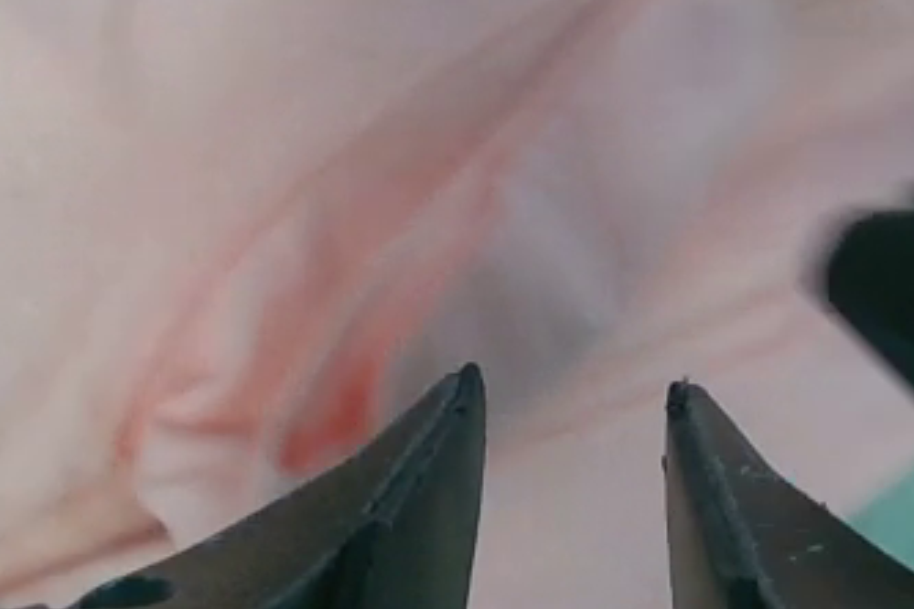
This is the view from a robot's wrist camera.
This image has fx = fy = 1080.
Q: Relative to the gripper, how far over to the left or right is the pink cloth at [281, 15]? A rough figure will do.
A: Close to 0.06 m to the left.
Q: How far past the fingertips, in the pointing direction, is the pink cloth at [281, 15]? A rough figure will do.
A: 0.08 m from the fingertips.
